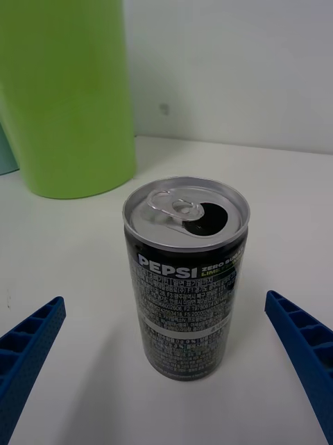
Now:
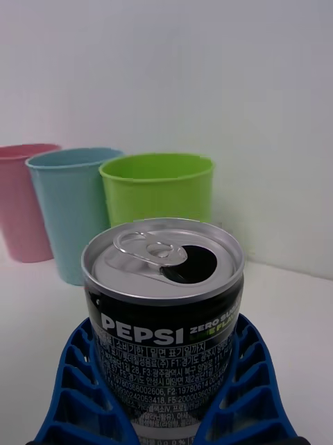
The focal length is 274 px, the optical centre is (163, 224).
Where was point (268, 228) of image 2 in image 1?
[210, 89]
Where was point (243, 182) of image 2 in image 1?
[174, 24]
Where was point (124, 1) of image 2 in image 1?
out of view
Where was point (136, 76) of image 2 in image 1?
out of view
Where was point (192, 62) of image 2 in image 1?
out of view
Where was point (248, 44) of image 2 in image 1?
out of view
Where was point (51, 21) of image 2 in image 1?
out of view
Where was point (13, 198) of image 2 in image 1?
out of view
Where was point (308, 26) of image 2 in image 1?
out of view
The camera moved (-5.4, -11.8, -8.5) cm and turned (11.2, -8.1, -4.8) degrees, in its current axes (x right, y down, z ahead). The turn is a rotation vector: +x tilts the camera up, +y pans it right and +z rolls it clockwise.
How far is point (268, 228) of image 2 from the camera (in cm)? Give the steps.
Same point in image 1: (210, 89)
Lens distortion: small
With the camera's turn undone = (210, 89) rotated by (-11.2, 8.1, 4.8) degrees = (255, 153)
Disparity in y = 153 − 228 = -75 px
Pixels from centre = 153 − 224 = -71 px
Depth = (focal length × move down − pixels from centre × move ahead) ÷ disparity = (274 × (-11.8) − (-71) × (-8.5)) ÷ (-75) = (-3233.2 − 603.5) ÷ (-75) = -3836.7 ÷ (-75) = 51.2 cm
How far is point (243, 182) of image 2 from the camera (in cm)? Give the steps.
Same point in image 1: (174, 24)
Lens distortion: small
With the camera's turn undone = (174, 24) rotated by (-11.2, 8.1, 4.8) degrees = (223, 97)
Disparity in y = 97 − 182 = -85 px
Pixels from centre = 97 − 224 = -127 px
Depth = (focal length × move down − pixels from centre × move ahead) ÷ disparity = (274 × (-11.8) − (-127) × (-8.5)) ÷ (-85) = (-3233.2 − 1079.5) ÷ (-85) = -4312.7 ÷ (-85) = 50.7 cm
